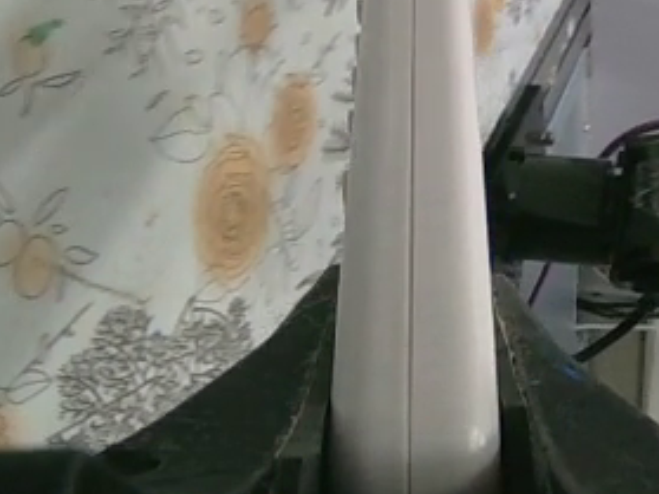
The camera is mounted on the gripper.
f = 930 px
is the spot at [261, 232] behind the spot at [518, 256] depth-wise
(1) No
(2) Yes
1
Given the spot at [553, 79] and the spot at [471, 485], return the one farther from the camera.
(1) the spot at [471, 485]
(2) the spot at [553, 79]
2
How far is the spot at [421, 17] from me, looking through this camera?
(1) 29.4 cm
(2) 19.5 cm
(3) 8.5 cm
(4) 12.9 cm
4
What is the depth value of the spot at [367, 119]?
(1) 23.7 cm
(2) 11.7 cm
2
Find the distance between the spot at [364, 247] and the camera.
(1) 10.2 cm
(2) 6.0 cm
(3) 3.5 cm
1
